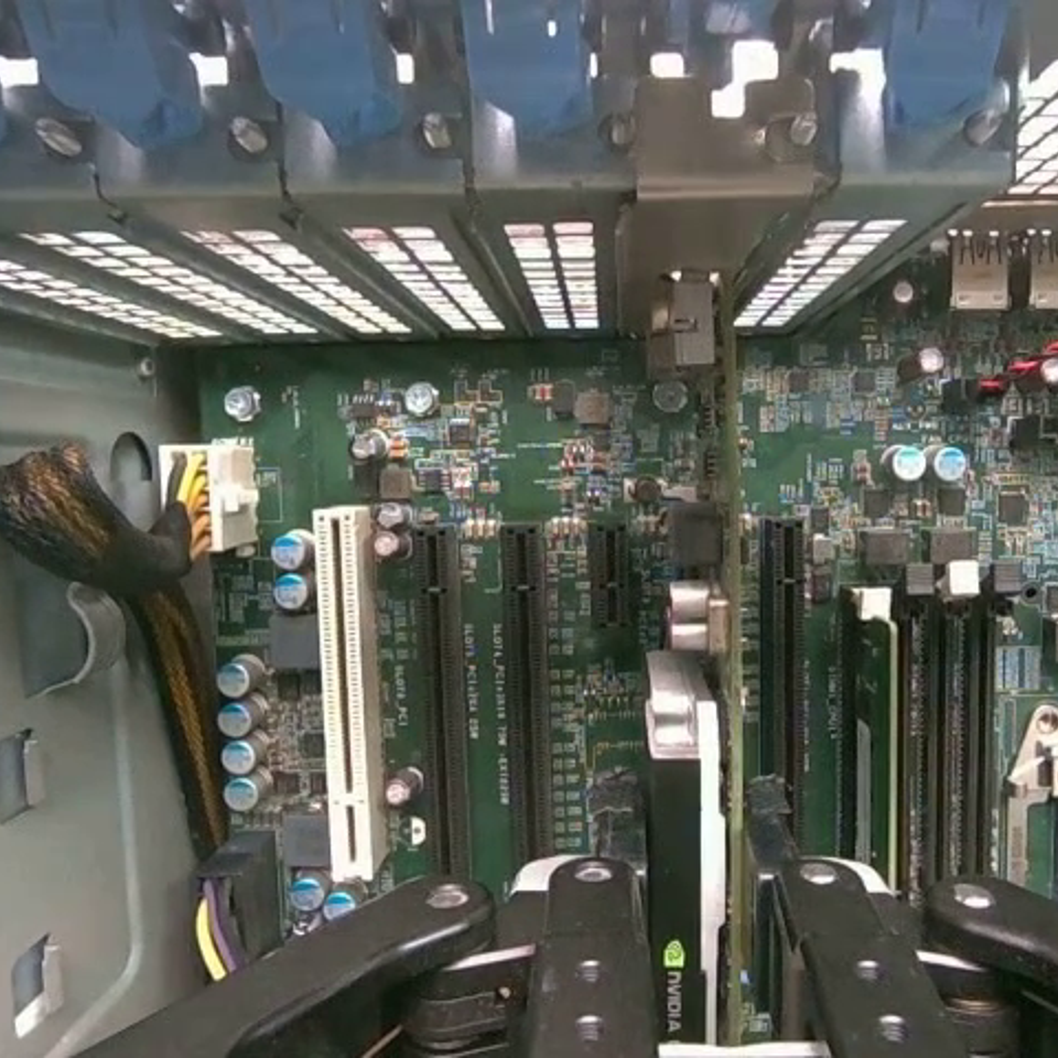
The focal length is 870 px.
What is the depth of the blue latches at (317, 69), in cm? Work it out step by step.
Physical size: about 1.3 cm
Edges: (264, 81), (391, 53)
Apparent size = sqrt((391 - 264)^2 + (81 - 53)^2) = 130 px
Depth = focal length * physical size / apparent size = 870 * 1.3 / 130 = 8.7 cm
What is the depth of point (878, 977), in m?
0.082
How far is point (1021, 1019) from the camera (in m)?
0.091
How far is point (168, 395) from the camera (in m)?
0.200
